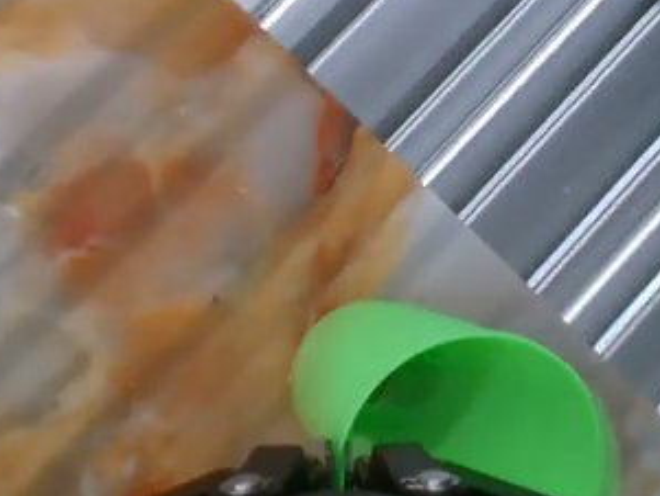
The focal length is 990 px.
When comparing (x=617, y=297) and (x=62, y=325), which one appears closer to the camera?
(x=62, y=325)

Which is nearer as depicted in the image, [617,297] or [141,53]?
[141,53]

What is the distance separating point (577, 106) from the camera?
36.2 centimetres

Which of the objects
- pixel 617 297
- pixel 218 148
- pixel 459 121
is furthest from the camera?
pixel 617 297

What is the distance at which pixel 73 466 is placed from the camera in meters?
0.328

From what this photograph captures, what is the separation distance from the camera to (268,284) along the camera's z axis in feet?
1.104

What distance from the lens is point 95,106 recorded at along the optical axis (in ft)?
1.023

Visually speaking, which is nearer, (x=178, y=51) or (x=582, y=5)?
(x=178, y=51)

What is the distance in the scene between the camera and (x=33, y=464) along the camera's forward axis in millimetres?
325

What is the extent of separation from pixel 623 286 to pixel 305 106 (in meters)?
0.144

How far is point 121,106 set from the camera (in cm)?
31.4

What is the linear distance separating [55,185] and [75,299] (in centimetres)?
3.7

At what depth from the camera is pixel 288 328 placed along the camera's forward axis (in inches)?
13.40

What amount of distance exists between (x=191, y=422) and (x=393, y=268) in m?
0.086

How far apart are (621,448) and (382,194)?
5.59 inches

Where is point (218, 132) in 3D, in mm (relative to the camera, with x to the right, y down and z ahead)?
(-37, -38, 323)

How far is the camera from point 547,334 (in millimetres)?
371

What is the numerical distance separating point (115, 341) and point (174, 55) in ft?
0.308

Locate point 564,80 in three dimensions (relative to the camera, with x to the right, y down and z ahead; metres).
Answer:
(0.086, -0.062, 0.359)

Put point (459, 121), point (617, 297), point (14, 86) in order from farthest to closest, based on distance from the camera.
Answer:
point (617, 297) > point (459, 121) > point (14, 86)

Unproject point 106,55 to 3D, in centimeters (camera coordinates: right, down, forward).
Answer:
(-7.0, -6.0, 31.0)

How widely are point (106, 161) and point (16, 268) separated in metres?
0.043

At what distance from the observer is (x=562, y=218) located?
1.202 ft
